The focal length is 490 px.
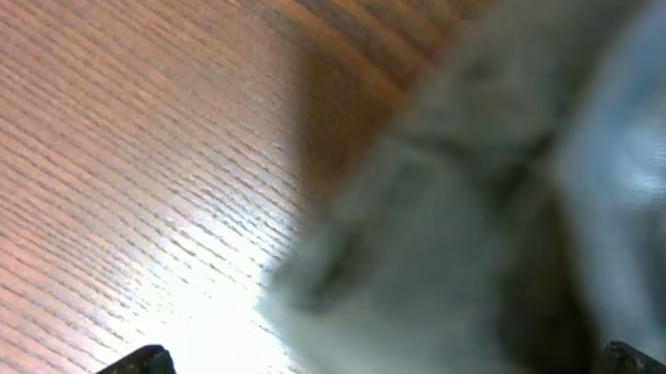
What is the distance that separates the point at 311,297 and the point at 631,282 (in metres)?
0.118

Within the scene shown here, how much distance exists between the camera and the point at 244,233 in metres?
0.174

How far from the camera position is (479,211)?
169mm

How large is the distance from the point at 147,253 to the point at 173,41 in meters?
0.072

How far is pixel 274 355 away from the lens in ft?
0.586

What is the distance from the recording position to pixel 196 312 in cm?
17.8

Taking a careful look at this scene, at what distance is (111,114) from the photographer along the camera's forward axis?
17.0cm

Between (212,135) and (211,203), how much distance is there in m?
0.023

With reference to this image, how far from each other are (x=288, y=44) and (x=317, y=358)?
11.0 centimetres

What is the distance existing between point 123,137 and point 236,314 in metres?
0.071

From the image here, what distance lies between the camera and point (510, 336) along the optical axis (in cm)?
17.4

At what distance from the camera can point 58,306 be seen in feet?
0.589

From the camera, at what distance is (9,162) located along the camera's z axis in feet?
0.570

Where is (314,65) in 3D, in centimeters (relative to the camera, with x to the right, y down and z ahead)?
(-0.6, -4.0, 16.5)

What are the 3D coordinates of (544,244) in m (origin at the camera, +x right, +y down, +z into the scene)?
(0.076, 0.021, 0.170)

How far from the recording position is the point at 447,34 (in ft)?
0.530

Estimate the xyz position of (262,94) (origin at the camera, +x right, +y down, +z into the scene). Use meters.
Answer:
(-0.023, -0.031, 0.167)

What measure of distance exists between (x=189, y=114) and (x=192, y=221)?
1.43 inches
